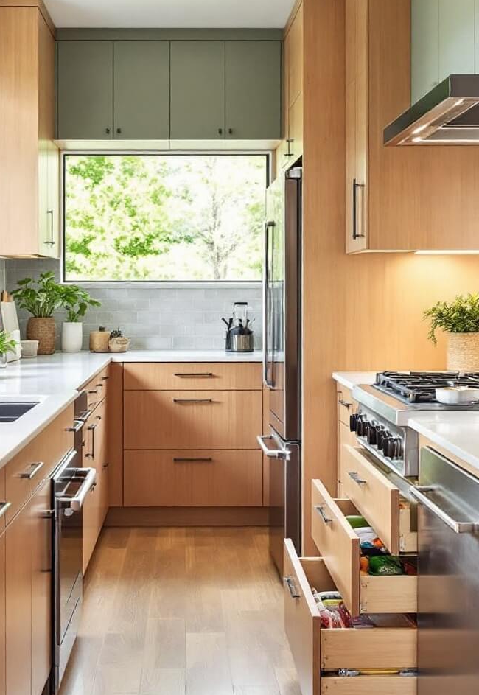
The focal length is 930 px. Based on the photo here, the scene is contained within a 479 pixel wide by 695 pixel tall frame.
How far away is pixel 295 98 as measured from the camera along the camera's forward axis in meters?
4.56

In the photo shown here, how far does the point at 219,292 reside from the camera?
5.57 meters

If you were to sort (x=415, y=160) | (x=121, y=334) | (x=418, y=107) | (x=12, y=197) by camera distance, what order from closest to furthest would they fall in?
(x=418, y=107)
(x=415, y=160)
(x=12, y=197)
(x=121, y=334)

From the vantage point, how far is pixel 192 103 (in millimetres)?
5000

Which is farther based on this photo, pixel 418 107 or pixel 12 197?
pixel 12 197

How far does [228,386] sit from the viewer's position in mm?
4933

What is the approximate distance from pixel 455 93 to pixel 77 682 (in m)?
2.12

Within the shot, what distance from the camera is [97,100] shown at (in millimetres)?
4970

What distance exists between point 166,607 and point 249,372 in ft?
5.12

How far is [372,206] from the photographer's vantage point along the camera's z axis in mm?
3772

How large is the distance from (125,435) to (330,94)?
203 cm

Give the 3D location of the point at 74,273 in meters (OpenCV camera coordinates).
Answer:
(-0.99, -0.45, 5.53)

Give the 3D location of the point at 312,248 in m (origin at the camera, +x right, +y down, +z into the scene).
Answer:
(0.33, -0.45, 4.20)

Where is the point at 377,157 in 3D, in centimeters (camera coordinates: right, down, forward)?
(56, -77, 376)

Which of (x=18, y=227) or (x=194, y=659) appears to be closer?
(x=194, y=659)

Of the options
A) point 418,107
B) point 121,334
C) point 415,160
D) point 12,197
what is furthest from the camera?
point 121,334

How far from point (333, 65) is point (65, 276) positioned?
2.13m

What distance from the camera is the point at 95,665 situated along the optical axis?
3.12 meters

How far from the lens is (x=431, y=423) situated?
2.46 meters

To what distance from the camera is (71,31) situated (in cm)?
495

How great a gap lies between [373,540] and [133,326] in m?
3.06

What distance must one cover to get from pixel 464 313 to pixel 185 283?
222cm

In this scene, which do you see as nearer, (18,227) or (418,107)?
(418,107)
